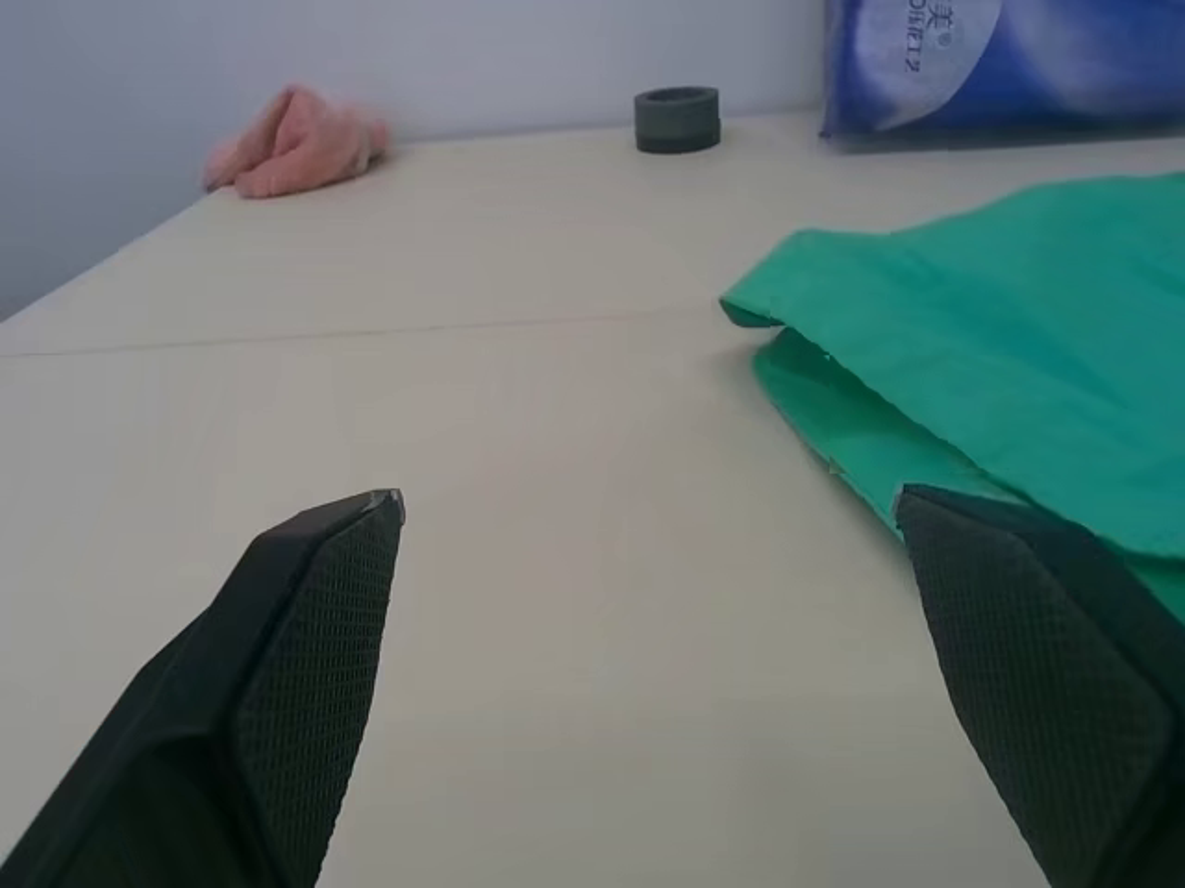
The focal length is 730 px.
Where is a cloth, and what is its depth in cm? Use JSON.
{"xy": [306, 143], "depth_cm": 54.3}
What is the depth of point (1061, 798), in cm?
6.8
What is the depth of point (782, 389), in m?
0.247
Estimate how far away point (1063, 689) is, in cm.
6.7
